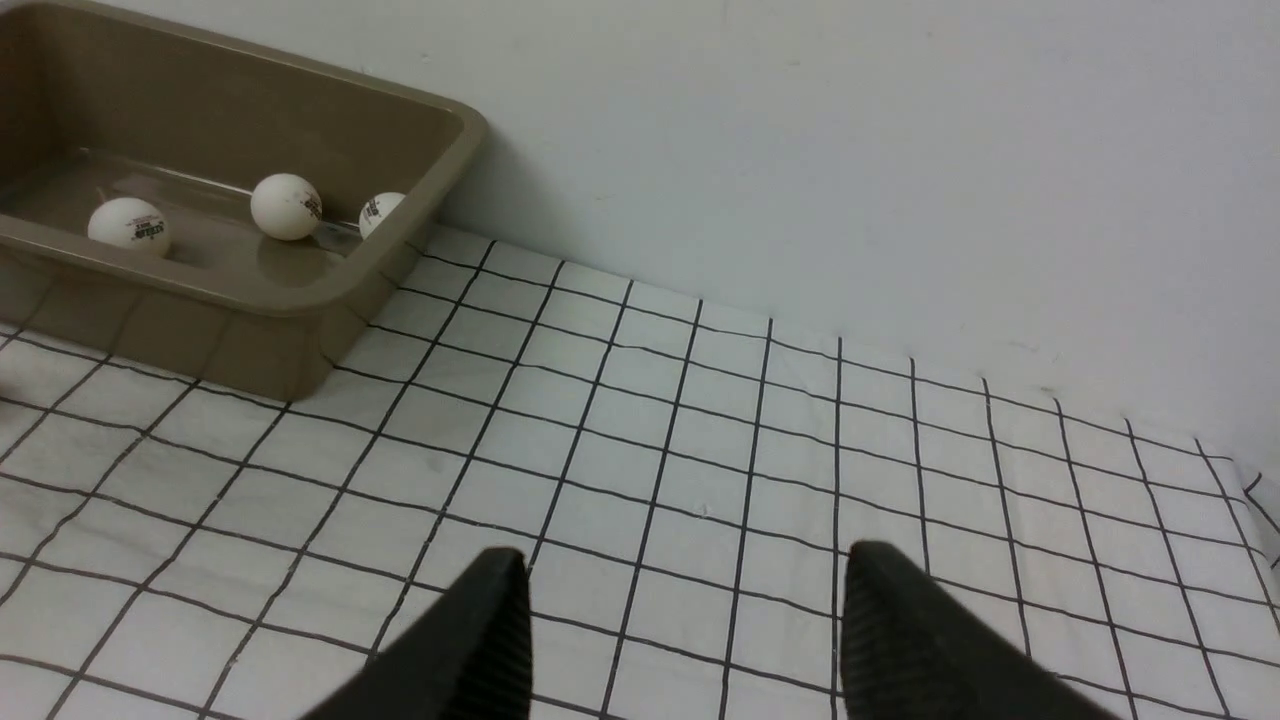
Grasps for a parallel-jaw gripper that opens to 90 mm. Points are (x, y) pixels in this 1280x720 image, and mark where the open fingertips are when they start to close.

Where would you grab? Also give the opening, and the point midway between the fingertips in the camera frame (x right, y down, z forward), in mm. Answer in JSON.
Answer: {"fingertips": [[243, 220], [332, 236]], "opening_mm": 52, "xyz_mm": [-225, -90, 552]}

